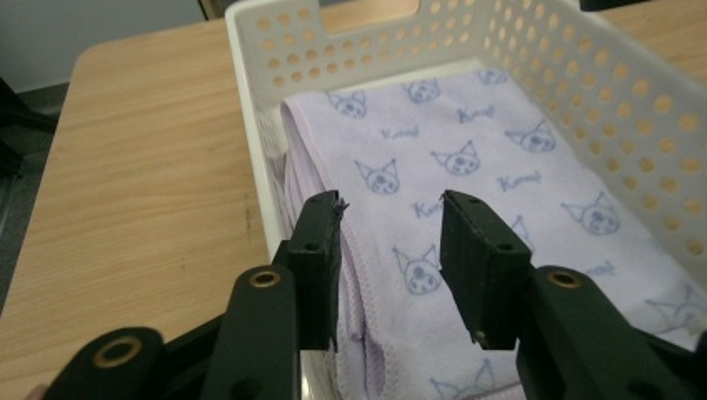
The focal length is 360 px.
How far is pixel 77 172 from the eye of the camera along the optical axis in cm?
27.9

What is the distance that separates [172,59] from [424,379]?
372mm

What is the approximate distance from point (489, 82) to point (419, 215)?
0.390ft

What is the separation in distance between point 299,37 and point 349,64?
47 millimetres

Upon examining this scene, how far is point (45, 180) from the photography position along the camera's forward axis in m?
0.276

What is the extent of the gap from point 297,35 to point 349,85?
6.2cm

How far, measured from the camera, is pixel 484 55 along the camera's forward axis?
31.2 cm

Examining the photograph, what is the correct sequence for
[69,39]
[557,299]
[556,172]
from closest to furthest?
[557,299] < [556,172] < [69,39]

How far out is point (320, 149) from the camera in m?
0.202

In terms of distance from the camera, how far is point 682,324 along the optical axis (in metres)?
0.172

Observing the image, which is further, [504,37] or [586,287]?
[504,37]

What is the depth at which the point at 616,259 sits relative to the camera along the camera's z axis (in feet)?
0.632

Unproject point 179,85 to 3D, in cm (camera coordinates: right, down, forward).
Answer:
(-16.3, -10.7, 33.6)

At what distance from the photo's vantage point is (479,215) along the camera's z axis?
3.47 inches

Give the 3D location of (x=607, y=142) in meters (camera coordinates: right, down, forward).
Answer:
(0.154, -0.035, 0.218)

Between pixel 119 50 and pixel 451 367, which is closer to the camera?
pixel 451 367

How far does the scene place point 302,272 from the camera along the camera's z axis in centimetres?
7.6

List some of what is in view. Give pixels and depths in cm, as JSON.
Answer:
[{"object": "towel", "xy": [467, 159], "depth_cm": 22.1}, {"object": "basket wall", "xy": [252, 100], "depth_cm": 19.0}]
